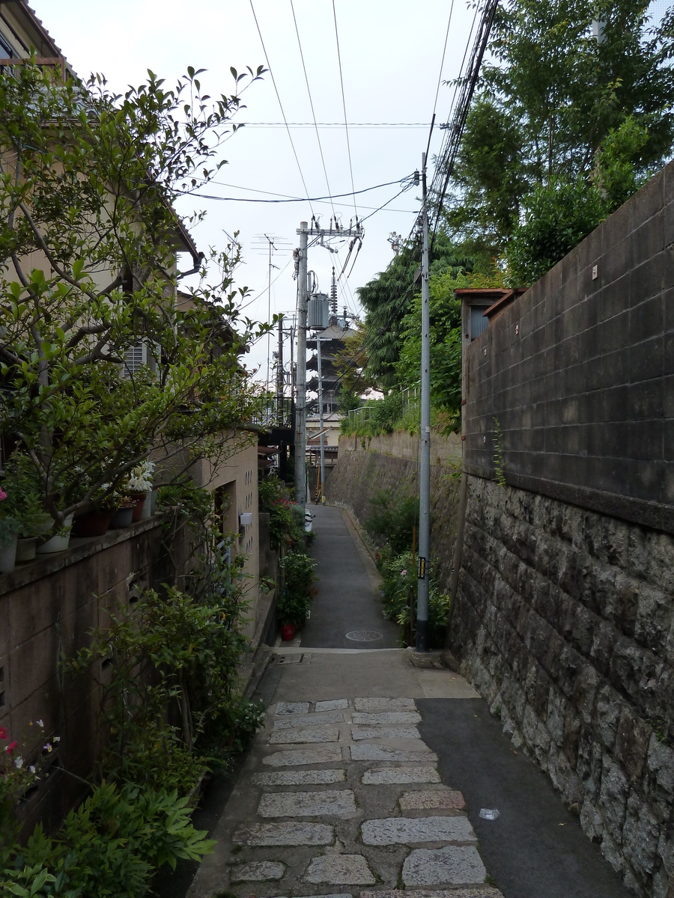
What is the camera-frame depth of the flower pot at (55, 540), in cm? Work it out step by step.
Edge pixels: (73, 515), (37, 552)
True size across the view ~ 27.3 cm
Size in pixels = sqrt((73 - 37)**2 + (552 - 515)**2) = 52 px
Focal length ~ 650 px
Distance = focal length * true size / size in pixels = 650 * 27.3 / 52 = 341.2 cm
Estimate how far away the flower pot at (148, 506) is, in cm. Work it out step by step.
Edge pixels: (151, 489), (146, 519)
True size across the view ~ 24.3 cm
Size in pixels = sqrt((151 - 146)**2 + (519 - 489)**2) = 30 px
Distance = focal length * true size / size in pixels = 650 * 24.3 / 30 = 526.5 cm
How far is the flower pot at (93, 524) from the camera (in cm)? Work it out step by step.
Edge pixels: (73, 526), (110, 520)
True size across the view ~ 23.7 cm
Size in pixels = sqrt((110 - 73)**2 + (526 - 520)**2) = 37 px
Distance = focal length * true size / size in pixels = 650 * 23.7 / 37 = 416.4 cm
